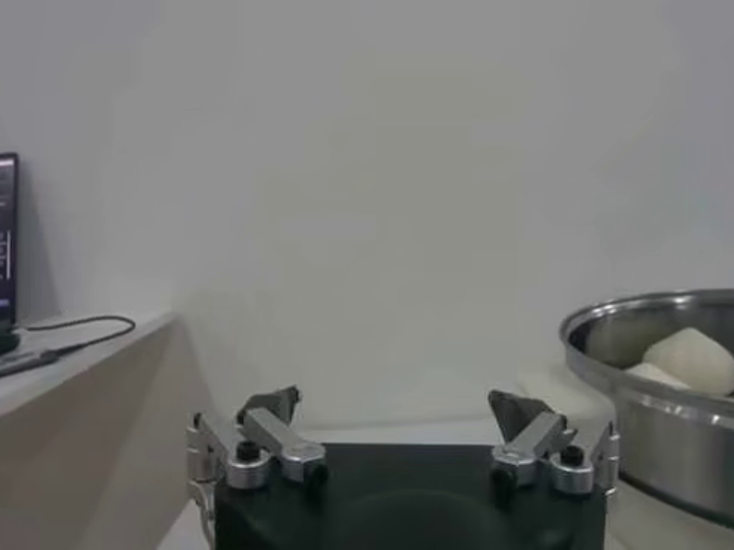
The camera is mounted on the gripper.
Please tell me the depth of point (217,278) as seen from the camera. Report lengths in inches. Looks like 28.4 in.
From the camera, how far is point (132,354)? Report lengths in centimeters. Point (132,354) sits about 74.0 cm away.
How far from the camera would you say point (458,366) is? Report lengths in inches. It's about 28.1 in away.
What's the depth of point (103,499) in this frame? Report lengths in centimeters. About 77.5 cm from the camera.
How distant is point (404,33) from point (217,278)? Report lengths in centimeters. Close to 43.0 cm.
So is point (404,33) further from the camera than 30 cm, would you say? yes
